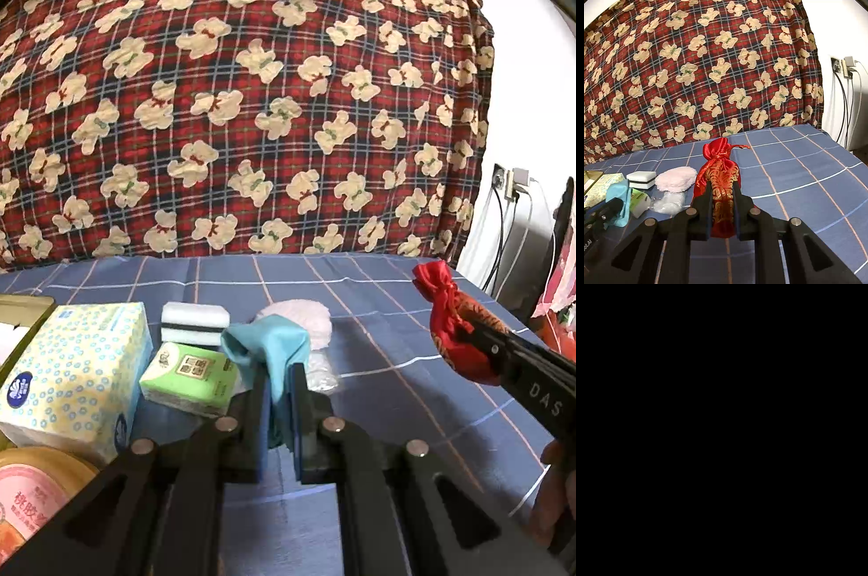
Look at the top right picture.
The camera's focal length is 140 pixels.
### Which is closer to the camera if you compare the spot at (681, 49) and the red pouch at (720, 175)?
the red pouch at (720, 175)

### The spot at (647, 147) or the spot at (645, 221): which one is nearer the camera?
the spot at (645, 221)

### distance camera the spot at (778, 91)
42.3 cm

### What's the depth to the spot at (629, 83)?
34.1 cm

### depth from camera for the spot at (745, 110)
44.6 cm

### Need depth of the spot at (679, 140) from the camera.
47.5 cm

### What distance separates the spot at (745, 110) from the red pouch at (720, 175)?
36.4 cm

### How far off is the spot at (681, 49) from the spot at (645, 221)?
44.8 cm

